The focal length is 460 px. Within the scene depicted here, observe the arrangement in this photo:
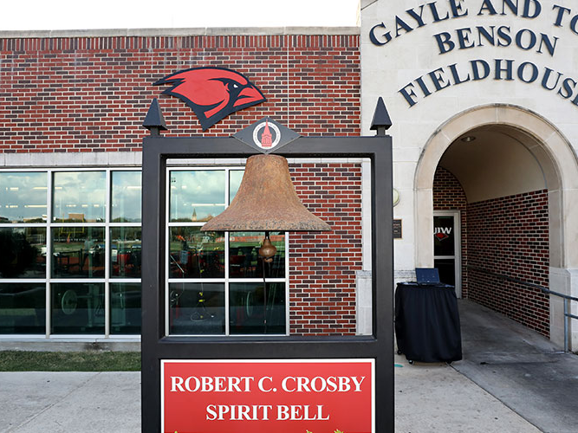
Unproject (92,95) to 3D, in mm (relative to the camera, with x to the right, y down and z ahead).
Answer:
(-3172, -1953, 7471)

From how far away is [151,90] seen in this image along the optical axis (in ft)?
24.4

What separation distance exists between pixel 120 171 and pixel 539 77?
6910mm

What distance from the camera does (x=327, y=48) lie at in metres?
7.41

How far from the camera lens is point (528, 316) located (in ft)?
26.6

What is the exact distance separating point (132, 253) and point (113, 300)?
2.66 ft

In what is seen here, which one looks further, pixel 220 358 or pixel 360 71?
pixel 360 71

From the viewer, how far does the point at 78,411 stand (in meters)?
4.81

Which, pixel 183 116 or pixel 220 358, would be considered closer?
pixel 220 358

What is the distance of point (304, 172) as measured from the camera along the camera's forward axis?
727cm

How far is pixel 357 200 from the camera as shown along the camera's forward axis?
23.7 feet

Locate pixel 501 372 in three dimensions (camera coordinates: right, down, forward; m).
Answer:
(2.80, 2.06, 5.94)

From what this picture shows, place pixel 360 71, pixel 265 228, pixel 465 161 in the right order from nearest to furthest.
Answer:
pixel 265 228 → pixel 360 71 → pixel 465 161

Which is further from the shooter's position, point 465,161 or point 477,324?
point 465,161

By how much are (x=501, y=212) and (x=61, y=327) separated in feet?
28.0

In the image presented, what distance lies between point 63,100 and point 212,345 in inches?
242

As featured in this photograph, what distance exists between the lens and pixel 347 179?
725cm

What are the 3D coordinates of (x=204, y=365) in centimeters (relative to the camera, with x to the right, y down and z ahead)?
(-54, 97, 298)

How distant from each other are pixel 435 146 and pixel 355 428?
17.1ft

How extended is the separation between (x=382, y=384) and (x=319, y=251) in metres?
4.31

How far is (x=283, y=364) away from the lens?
296 centimetres

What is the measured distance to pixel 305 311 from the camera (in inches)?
284

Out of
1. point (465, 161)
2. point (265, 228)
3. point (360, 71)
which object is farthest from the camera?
point (465, 161)
